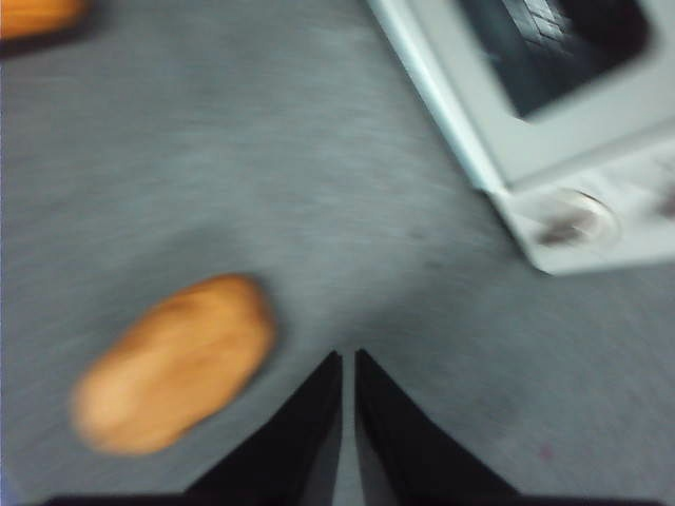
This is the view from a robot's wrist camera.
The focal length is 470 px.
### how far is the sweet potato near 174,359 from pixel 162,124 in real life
approx 13.9 centimetres

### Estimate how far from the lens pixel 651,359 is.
It's 38.9 centimetres away.

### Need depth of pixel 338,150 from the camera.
I'd say 31.2 centimetres.

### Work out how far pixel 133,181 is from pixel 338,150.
About 12.5 centimetres apart.

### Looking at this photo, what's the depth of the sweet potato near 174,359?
About 21.1 centimetres.

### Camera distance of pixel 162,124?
Looks like 27.3 centimetres.

